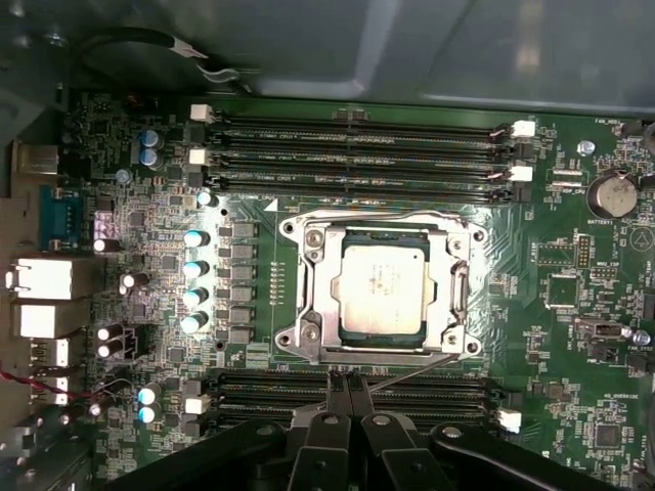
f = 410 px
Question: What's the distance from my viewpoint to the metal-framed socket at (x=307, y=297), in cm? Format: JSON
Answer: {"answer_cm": 20.0}

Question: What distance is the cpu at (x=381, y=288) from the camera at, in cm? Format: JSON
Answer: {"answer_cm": 19.7}

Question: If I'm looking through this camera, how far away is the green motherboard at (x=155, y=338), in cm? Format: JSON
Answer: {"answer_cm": 20.4}

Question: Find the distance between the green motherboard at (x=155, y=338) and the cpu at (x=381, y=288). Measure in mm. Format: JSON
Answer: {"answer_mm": 116}

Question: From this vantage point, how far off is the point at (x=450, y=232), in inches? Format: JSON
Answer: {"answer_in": 7.9}

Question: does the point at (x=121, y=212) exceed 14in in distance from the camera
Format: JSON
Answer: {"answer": false}

